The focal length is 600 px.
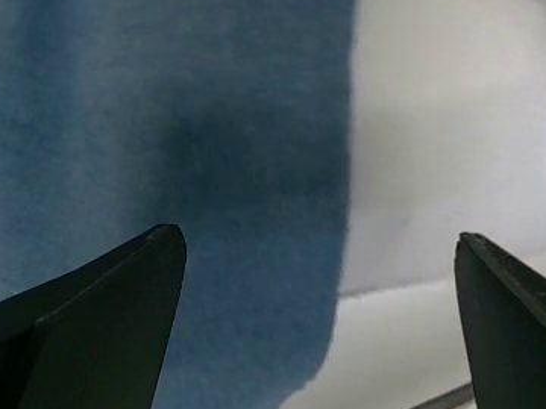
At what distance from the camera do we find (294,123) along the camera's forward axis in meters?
0.18

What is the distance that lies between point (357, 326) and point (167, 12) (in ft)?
0.83

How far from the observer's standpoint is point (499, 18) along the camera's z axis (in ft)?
0.60

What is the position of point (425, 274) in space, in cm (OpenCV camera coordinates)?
(5.6, 2.6, 21.6)

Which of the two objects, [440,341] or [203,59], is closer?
[203,59]

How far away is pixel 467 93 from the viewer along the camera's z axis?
0.19 meters

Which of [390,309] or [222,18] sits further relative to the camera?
[390,309]

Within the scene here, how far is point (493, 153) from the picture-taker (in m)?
0.19

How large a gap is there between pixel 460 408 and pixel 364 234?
0.27 metres

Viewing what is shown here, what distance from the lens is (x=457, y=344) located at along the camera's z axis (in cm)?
40.3

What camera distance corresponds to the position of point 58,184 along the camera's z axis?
23.1 cm

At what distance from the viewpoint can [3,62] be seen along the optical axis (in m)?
0.23

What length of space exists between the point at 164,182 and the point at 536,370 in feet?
0.45

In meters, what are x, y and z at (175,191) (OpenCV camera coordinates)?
(-0.031, -0.004, 0.195)

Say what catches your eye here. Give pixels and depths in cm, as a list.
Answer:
- pillow (537, 141): 19.8 cm
- pillowcase (144, 34): 18.3 cm

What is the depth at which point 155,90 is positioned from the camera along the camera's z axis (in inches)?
7.33

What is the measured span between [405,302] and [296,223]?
211mm
